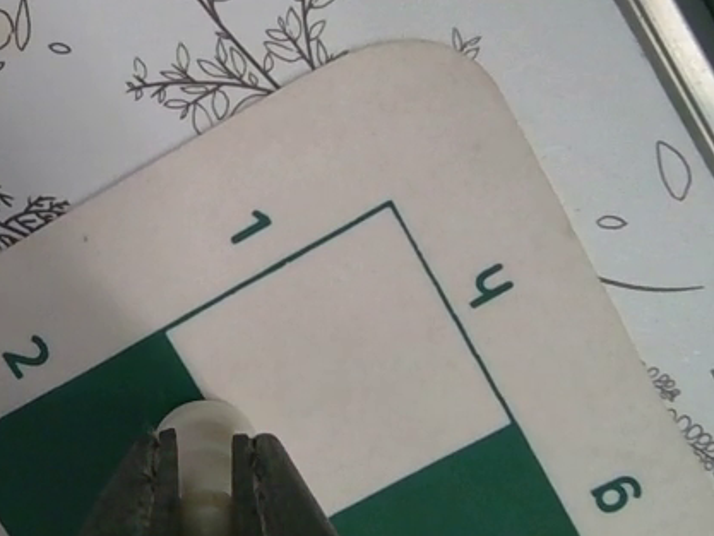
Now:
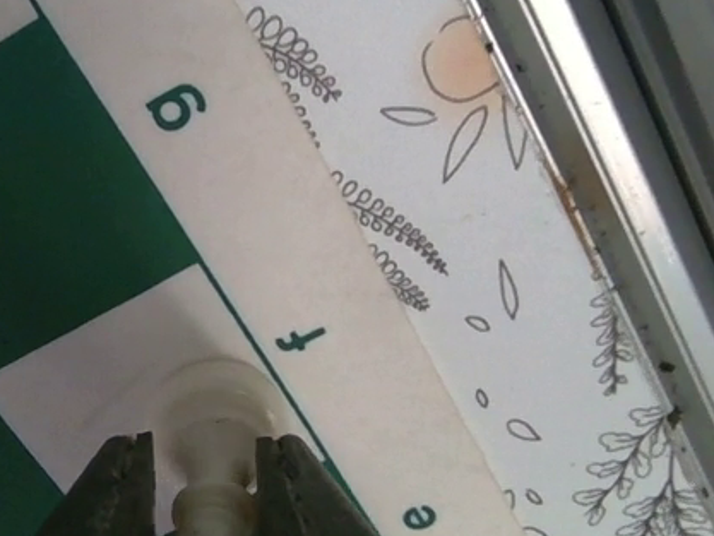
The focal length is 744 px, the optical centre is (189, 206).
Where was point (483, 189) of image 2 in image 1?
out of view
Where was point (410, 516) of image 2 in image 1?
out of view
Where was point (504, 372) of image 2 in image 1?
out of view
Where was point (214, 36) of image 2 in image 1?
[646, 436]
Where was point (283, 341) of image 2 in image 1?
out of view
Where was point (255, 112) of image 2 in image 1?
[677, 495]
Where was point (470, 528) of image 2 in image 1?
out of view
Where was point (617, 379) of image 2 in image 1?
out of view
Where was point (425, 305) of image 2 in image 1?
out of view
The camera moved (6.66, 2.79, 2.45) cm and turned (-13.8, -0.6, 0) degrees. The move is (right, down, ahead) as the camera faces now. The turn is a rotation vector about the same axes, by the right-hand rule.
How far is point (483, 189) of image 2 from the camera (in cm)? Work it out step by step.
Same point in image 1: out of view, so can't triangulate
Estimated depth ≈ 9.8 cm
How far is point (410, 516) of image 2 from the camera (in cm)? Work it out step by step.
Same point in image 1: out of view, so can't triangulate
Estimated depth ≈ 11.3 cm
